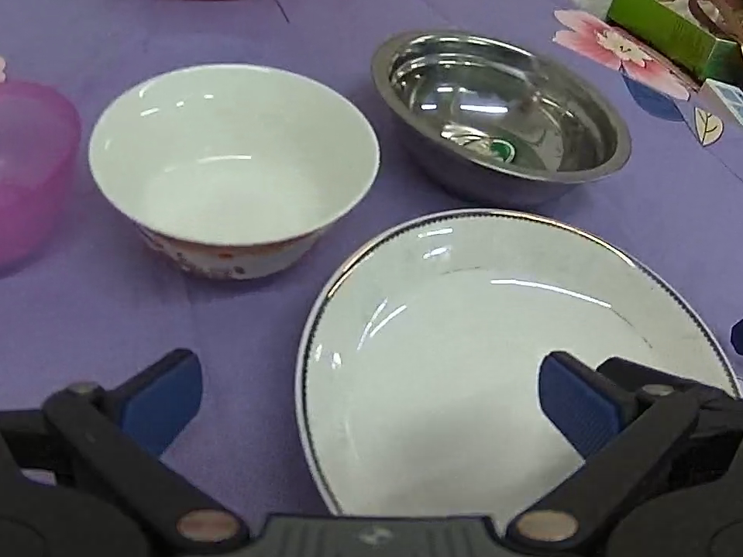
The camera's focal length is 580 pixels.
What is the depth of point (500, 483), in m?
0.185
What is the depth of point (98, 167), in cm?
19.0
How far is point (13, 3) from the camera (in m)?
0.378
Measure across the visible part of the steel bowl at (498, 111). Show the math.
Real size ≈ 13.1 cm
Edges: (374, 82), (623, 166)
Apparent size = √((623 - 374)² + (166 - 82)²) = 263 px
